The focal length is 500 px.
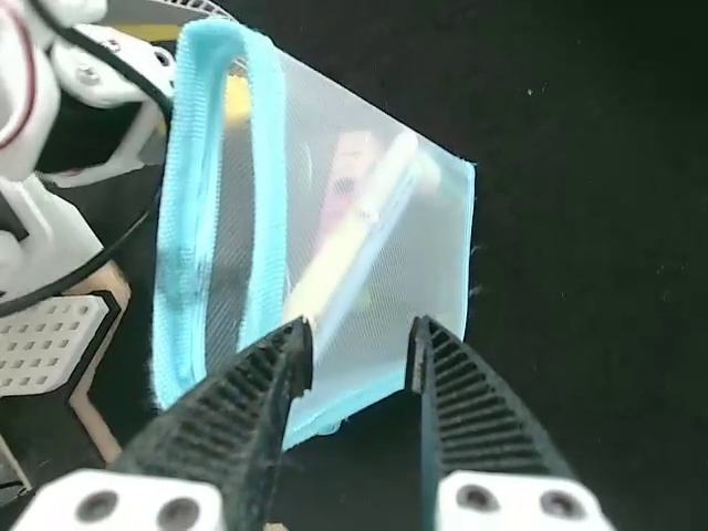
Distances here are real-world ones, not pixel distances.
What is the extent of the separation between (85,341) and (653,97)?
39.7 centimetres

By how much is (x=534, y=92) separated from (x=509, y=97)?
19 mm

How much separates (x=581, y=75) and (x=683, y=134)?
3.22 inches

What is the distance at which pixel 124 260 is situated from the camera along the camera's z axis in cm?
30.3

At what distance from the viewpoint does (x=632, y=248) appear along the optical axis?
1.100 feet

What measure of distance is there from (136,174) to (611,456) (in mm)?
344

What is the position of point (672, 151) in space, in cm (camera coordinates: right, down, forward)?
(22.3, -7.4, 34.6)

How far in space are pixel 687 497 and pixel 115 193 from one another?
406 mm

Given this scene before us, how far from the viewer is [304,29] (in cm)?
33.3

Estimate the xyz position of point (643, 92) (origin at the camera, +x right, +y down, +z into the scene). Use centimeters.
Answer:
(20.5, -11.6, 35.0)

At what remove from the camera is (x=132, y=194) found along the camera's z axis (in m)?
0.31

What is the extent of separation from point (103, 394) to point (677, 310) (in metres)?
0.36

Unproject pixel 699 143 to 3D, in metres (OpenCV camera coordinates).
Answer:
(0.244, -0.081, 0.349)

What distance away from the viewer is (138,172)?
1.019 feet

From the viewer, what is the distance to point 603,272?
0.33 m

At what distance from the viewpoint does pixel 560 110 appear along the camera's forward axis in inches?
13.50

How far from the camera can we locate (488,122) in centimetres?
33.7

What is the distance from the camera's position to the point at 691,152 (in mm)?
347
